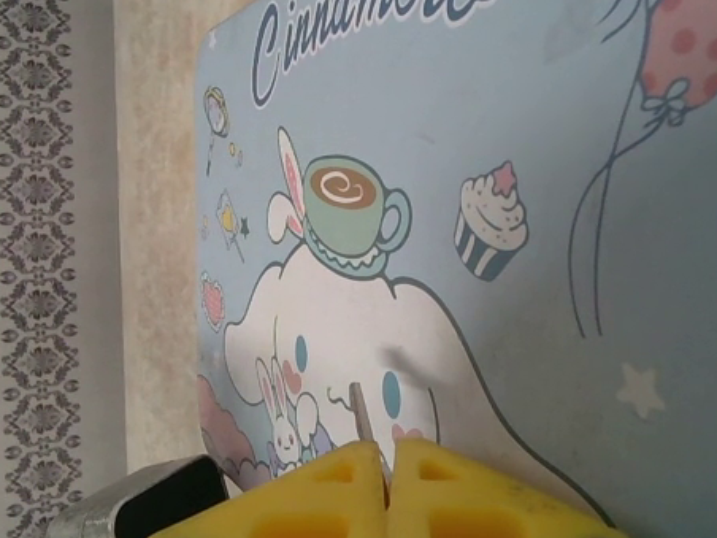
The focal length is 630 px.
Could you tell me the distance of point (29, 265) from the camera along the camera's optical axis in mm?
657

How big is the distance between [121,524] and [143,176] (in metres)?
0.44

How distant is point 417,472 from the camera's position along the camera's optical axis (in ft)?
0.27

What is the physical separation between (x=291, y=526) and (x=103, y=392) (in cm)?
68.9

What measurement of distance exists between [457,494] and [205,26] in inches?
15.47

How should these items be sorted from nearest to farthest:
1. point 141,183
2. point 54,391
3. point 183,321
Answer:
point 183,321, point 141,183, point 54,391

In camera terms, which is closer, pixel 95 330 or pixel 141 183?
pixel 141 183

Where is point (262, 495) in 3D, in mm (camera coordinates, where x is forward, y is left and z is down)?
(75, 11, 27)

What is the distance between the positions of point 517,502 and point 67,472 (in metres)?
0.71

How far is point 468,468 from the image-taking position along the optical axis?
0.08 m

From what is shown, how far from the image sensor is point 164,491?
6.55 inches

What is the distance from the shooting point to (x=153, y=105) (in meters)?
0.52

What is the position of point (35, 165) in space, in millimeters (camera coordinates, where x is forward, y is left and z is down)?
(657, 336, -108)

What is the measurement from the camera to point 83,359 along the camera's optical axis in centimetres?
68.6

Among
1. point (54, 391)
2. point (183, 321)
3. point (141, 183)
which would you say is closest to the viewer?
point (183, 321)

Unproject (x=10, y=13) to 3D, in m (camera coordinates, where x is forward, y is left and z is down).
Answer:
(0.638, 0.357, -0.262)

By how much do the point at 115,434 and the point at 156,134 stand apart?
1.194 ft

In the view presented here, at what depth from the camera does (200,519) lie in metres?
0.07

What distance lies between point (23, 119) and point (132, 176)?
163 mm

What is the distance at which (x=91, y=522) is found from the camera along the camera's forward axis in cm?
16.0

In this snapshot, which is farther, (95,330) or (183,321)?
(95,330)

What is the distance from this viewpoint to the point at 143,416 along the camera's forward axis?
1.926 ft
